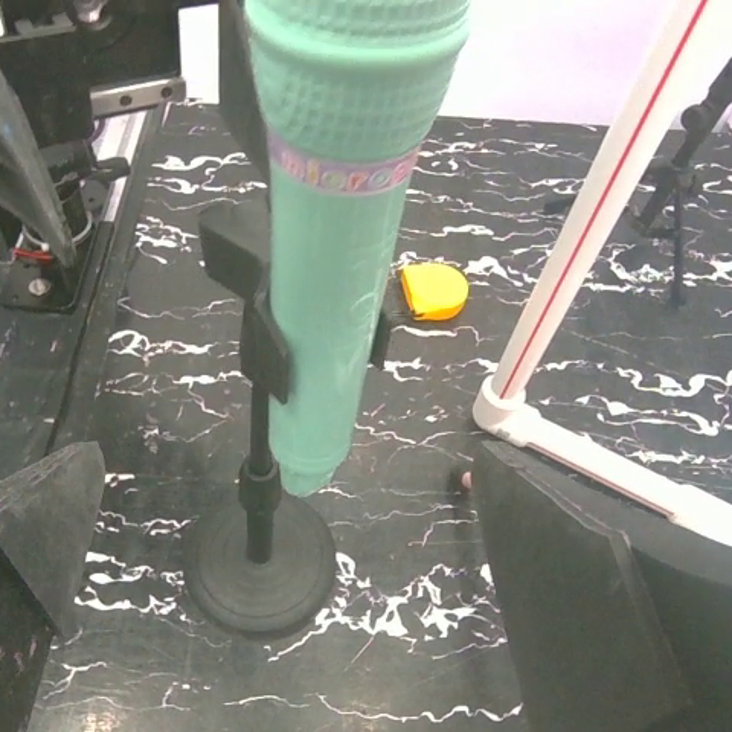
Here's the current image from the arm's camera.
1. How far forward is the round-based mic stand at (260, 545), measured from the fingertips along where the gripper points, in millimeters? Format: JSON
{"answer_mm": 110}
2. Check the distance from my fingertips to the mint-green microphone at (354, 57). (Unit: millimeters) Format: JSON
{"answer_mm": 83}
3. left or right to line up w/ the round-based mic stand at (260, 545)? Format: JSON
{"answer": "left"}
